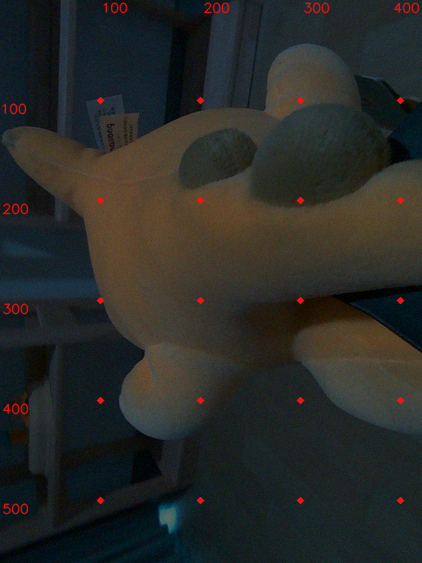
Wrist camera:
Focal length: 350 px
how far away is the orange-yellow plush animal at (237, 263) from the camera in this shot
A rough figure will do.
Around 7 centimetres.
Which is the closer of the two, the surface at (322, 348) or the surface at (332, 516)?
The surface at (322, 348).
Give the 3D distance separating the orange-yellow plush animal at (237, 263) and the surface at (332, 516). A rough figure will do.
Around 92 centimetres.
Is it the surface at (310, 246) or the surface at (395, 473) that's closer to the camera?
The surface at (310, 246).
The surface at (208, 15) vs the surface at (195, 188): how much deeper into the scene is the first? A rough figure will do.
Around 99 centimetres.
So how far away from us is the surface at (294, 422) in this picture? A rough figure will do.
Around 87 centimetres.
